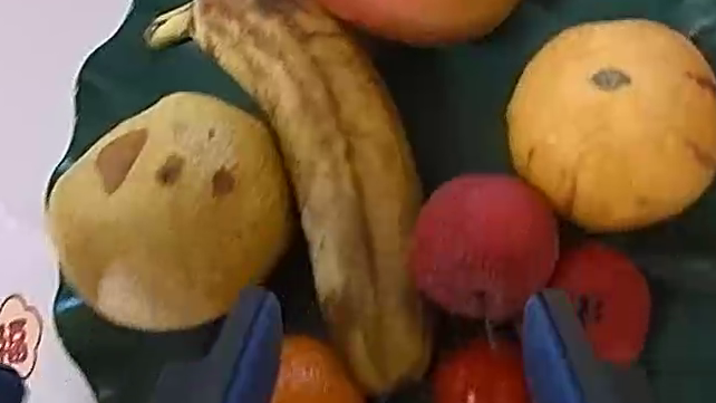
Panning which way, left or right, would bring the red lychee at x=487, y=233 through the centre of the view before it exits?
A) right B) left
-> A
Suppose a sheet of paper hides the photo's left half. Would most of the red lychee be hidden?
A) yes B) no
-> B
